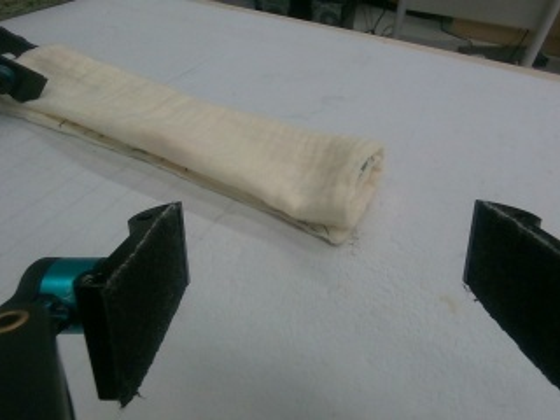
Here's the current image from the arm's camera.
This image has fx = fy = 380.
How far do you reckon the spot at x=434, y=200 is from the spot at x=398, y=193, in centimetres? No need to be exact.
I get 2 centimetres.

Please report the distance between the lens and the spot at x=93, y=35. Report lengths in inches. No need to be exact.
It's roughly 16 inches from the lens.

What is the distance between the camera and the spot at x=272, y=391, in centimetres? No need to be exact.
I'd say 15 centimetres.

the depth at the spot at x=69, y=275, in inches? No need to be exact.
Around 3 inches.

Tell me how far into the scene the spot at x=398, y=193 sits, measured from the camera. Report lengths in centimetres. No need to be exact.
I'd estimate 23 centimetres.

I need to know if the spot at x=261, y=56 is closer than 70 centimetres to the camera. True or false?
True.

